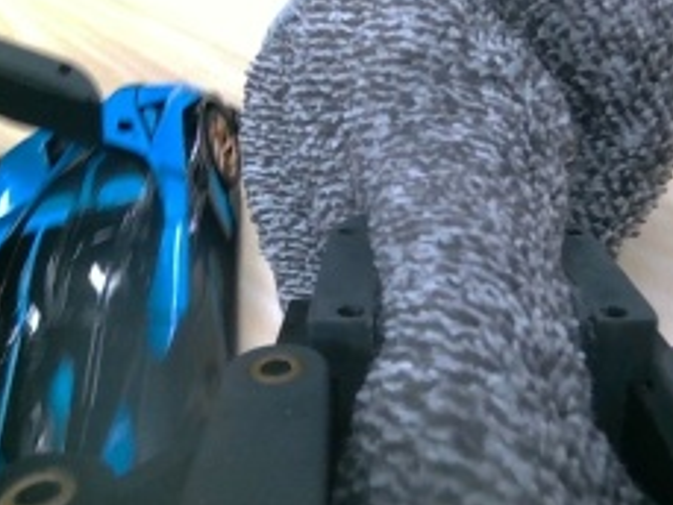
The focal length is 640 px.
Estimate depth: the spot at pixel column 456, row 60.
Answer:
It's about 7.8 cm away.
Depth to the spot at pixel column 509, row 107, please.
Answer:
The depth is 7.7 cm.
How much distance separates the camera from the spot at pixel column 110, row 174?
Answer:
Around 16.9 cm.
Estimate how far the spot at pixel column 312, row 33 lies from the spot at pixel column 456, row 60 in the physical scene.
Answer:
Approximately 2.5 cm.
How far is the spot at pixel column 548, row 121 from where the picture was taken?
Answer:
Close to 7.9 cm.
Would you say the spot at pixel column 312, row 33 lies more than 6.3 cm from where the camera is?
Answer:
yes
